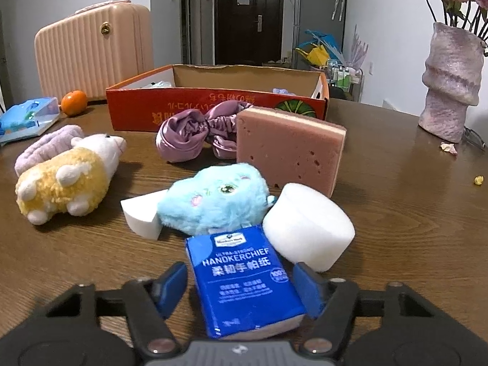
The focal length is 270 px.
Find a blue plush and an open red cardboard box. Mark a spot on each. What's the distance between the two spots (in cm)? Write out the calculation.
Blue plush: at (214, 203), depth ≈ 18.7 cm
Open red cardboard box: at (214, 103), depth ≈ 32.8 cm
Gap across the image ≈ 13.1 cm
Depth gap = 32.8 - 18.7 = 14.1 cm
Distance = √(gap across the image² + depth gap²) = √(13.1² + 14.1²) = 19.2 cm
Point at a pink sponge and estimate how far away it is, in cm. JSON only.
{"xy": [288, 147], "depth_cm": 23.4}
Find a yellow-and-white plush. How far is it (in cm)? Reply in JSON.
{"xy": [64, 182], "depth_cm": 19.0}
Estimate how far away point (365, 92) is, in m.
1.669
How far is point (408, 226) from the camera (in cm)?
22.3
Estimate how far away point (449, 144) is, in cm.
37.4
